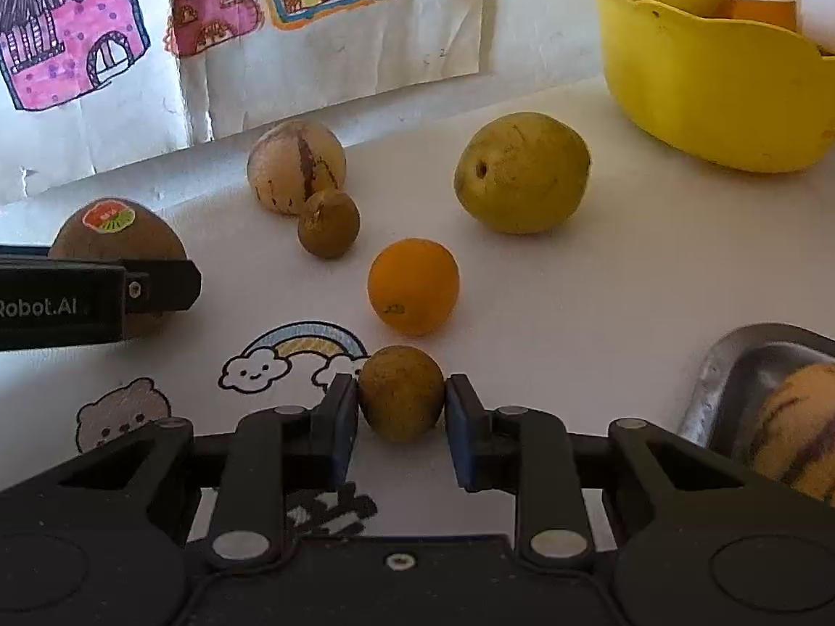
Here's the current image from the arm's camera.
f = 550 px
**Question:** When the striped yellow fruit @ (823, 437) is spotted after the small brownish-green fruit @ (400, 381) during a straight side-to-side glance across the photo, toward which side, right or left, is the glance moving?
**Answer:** right

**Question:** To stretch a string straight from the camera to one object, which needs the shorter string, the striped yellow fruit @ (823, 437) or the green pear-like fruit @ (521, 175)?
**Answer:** the striped yellow fruit

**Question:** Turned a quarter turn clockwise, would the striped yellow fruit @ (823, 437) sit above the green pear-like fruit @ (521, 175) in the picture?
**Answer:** no

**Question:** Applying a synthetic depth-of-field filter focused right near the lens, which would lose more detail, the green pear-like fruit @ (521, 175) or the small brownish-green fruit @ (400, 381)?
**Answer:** the green pear-like fruit

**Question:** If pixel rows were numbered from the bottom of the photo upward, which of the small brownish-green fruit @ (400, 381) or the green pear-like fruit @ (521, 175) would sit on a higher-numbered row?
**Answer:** the green pear-like fruit

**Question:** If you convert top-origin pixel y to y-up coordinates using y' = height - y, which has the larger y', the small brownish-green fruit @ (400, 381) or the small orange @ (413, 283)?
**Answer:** the small orange

